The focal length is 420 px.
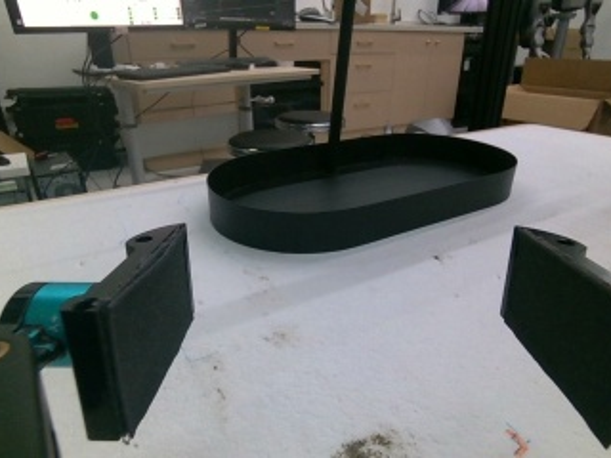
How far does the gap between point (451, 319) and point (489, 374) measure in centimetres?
4.0

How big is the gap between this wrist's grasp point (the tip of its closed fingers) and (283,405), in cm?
8.9

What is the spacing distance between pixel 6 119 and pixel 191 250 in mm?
2781

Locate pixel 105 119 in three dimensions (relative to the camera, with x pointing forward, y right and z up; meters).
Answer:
(2.440, -1.177, 0.648)

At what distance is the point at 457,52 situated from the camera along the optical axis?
110.26 inches

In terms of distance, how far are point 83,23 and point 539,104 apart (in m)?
1.870

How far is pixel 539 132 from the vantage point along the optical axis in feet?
2.202

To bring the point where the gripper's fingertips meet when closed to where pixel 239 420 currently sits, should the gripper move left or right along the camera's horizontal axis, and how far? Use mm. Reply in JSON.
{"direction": "left", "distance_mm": 36}

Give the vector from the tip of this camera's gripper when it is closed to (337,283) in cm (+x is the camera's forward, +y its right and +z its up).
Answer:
(14.0, 0.9, -2.6)

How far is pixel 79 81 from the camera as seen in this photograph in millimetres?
2752

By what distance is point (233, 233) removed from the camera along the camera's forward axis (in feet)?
0.981

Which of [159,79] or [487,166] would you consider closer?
[487,166]

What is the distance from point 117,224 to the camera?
0.334m

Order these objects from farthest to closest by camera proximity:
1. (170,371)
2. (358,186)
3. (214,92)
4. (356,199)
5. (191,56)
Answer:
(191,56)
(214,92)
(358,186)
(356,199)
(170,371)

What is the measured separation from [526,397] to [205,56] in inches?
103.26

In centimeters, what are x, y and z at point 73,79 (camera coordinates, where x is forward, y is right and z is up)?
(272.8, -153.3, 99.1)

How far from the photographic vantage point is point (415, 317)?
0.224 meters

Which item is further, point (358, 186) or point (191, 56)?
point (191, 56)

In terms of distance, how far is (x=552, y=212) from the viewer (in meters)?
0.356

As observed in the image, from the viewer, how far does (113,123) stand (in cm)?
246.7

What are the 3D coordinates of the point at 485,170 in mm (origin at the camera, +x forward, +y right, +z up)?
(432, 189, 61)

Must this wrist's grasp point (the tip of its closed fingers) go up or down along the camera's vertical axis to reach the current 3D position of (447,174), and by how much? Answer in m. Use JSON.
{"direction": "up", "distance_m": 0.065}

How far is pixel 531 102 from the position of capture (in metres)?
1.844

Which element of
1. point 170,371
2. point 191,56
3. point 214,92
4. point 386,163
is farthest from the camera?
point 191,56

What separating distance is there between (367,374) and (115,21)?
1.736 meters

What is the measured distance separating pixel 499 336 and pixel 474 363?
2.7 centimetres

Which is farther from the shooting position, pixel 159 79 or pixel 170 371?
pixel 159 79
